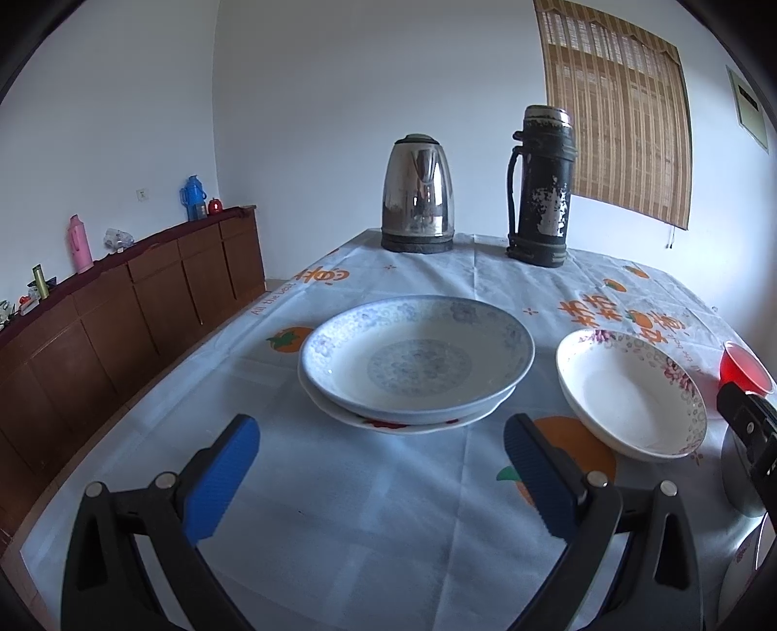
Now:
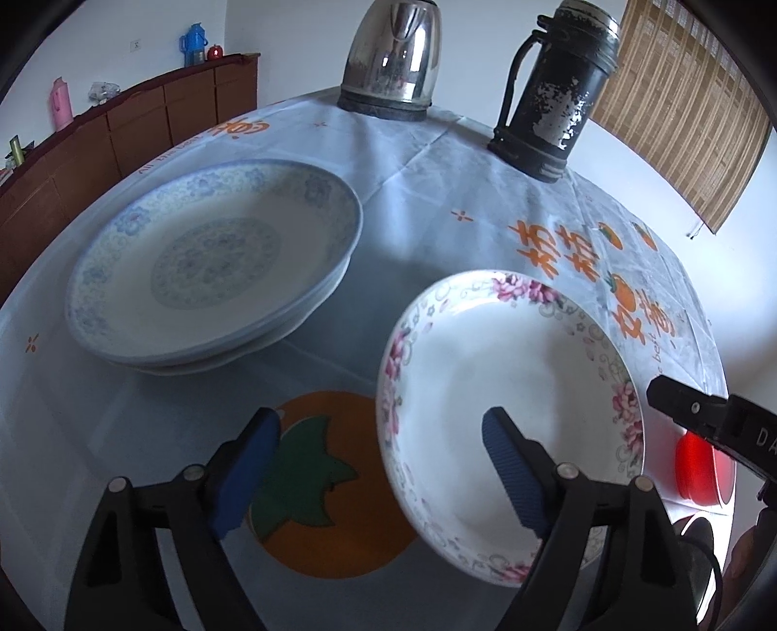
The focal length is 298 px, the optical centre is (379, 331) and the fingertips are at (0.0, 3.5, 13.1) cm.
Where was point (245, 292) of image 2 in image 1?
[468, 378]
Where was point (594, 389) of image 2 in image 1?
[652, 374]
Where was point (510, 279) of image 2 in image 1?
[584, 334]
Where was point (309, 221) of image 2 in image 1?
[472, 333]
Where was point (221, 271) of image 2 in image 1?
[437, 370]
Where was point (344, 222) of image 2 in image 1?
[504, 327]
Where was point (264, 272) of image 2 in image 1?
[470, 366]
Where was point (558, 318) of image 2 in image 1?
[615, 346]
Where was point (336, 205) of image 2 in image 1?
[487, 319]
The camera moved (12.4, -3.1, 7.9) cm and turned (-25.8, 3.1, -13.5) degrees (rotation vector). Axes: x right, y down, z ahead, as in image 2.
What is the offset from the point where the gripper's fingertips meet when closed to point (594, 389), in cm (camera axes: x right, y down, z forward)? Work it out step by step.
In image 1: (652, 374)
Lens distortion: too large to triangulate
Depth by eye ≈ 16.0 cm
Right of the camera ≈ 14.5 cm
Down from the camera ≈ 3.9 cm
Offset = (right, down, depth) − fingertips = (14.5, 3.9, 16.0) − (0.0, 3.5, 13.1) = (14.5, 0.4, 2.9) cm
Would closing now pinch that exact spot? no
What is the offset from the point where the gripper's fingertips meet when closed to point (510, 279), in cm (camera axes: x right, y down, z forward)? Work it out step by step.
In image 1: (584, 334)
Lens distortion: too large to triangulate
Depth by eye ≈ 17.1 cm
Right of the camera ≈ 8.1 cm
Down from the camera ≈ -3.3 cm
Offset = (right, down, depth) − fingertips = (8.1, -3.3, 17.1) − (0.0, 3.5, 13.1) = (8.1, -6.8, 4.0) cm
Would closing now pinch that exact spot? no
